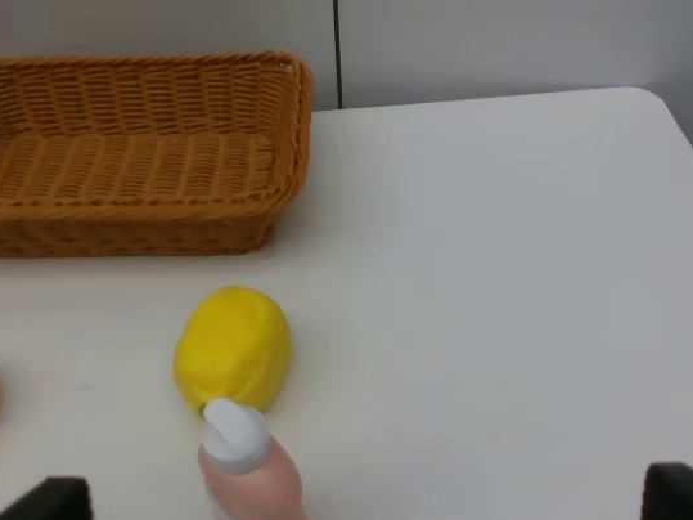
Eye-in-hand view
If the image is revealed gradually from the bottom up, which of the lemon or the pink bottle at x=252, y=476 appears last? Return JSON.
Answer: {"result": "the lemon"}
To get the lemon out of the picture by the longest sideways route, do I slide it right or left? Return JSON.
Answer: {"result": "right"}
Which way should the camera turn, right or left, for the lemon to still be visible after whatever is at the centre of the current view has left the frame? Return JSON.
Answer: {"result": "left"}
